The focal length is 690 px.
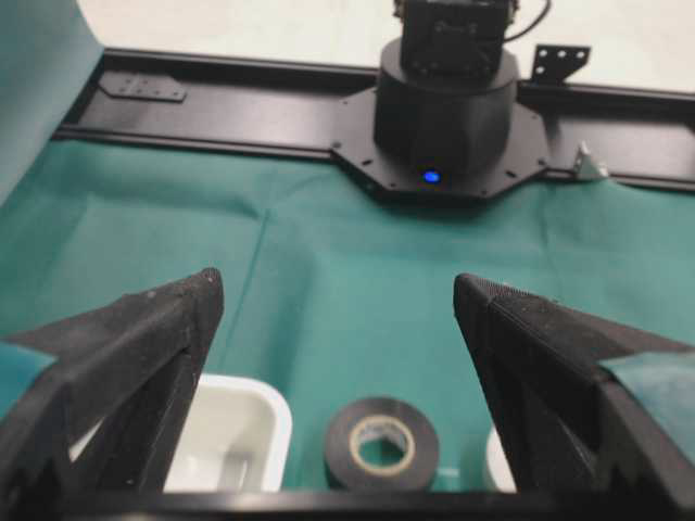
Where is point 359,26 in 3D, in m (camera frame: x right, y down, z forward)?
(0.038, -0.373, 1.123)

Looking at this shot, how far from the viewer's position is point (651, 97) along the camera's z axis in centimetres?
73.8

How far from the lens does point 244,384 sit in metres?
0.421

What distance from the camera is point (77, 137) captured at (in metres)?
0.686

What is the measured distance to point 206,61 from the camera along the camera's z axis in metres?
0.802

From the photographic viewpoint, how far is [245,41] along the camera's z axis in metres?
1.062

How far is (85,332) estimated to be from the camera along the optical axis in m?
0.098

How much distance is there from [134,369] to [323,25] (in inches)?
42.43

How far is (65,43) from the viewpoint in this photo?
2.458 feet

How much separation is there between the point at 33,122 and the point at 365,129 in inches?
12.61

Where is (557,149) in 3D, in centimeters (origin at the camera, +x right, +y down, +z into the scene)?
(22.0, -10.6, 68.6)

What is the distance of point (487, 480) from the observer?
1.317 feet

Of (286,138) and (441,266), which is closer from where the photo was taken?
(441,266)

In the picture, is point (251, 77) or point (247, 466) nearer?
point (247, 466)

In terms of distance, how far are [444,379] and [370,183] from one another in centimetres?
21.6

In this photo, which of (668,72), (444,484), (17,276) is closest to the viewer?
(444,484)

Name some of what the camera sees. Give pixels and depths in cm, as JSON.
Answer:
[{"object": "black roll", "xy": [383, 439], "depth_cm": 42.6}]

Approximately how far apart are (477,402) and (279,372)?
133mm
